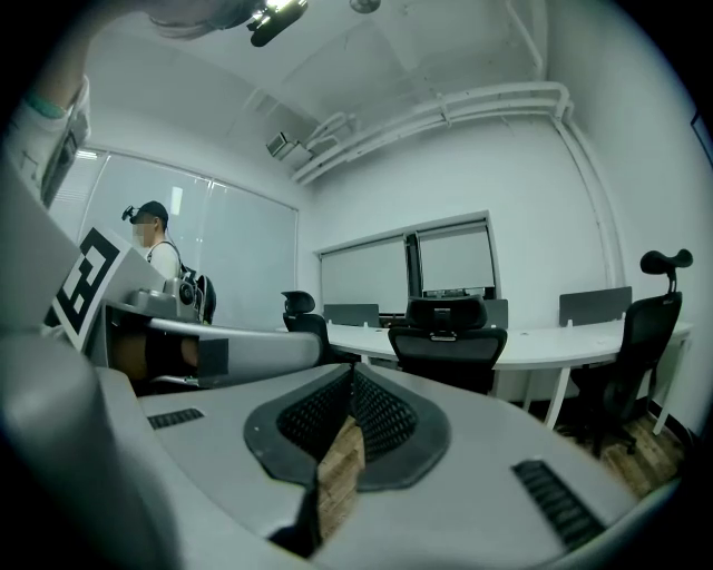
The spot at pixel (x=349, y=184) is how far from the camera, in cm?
Depth: 205.1 cm.
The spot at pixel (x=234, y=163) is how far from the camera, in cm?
Depth: 145.1 cm.
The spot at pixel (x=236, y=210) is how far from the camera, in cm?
Depth: 153.7 cm.
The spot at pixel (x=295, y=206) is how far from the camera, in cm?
Depth: 215.7 cm.
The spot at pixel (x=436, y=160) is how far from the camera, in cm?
Depth: 140.9 cm.
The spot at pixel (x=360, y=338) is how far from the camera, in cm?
Depth: 130.0 cm.
